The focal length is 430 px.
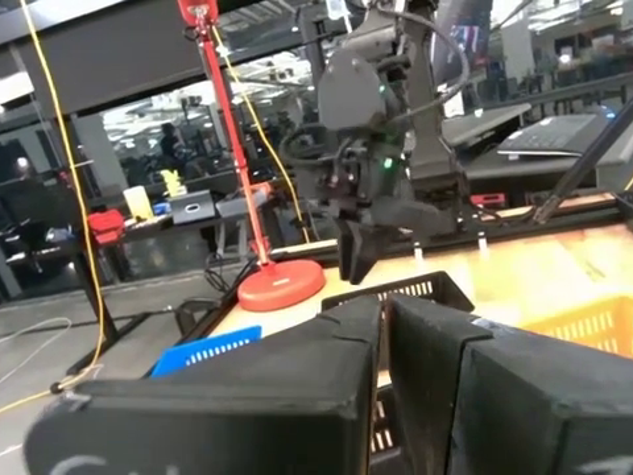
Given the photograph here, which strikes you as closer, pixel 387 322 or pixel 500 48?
pixel 387 322

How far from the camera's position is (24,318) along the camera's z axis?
3.467 m

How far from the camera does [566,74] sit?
265.4 centimetres

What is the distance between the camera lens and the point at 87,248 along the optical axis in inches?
80.39

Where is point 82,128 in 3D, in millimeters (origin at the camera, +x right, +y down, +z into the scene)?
(-1711, -797, 3220)

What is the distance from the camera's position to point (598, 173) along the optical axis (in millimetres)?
765

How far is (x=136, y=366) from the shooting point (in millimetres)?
2207

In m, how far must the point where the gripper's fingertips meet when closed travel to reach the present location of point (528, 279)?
0.517

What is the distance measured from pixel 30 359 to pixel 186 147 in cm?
167.3

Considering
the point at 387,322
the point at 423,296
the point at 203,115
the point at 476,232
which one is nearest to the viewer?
the point at 387,322

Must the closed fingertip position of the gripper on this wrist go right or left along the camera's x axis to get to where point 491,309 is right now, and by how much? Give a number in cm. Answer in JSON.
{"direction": "right", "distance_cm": 19.5}

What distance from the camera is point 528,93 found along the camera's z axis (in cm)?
272.6

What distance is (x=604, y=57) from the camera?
258.4 cm

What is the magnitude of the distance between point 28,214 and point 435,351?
254.3 centimetres

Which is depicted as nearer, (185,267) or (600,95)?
(600,95)

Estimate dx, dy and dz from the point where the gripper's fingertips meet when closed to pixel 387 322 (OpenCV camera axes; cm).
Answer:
(-0.1, -0.1, -1.6)

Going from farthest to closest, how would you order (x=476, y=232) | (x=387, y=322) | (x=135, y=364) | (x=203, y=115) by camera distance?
(x=203, y=115) → (x=135, y=364) → (x=476, y=232) → (x=387, y=322)

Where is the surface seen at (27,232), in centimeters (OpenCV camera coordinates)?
(-139.3, -2.2, 212.7)

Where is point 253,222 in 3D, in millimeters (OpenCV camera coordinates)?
(-105, -25, 729)

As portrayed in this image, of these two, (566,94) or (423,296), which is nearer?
(423,296)

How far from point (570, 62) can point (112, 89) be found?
304.4cm

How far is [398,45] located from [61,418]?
495 millimetres

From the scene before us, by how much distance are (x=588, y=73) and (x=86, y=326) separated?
146.09 inches

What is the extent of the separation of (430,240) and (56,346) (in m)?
2.817

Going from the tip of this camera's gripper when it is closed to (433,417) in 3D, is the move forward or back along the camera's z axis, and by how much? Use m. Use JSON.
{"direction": "back", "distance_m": 0.042}

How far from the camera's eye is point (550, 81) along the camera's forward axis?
8.798 ft

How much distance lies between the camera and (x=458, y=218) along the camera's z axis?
0.704 metres
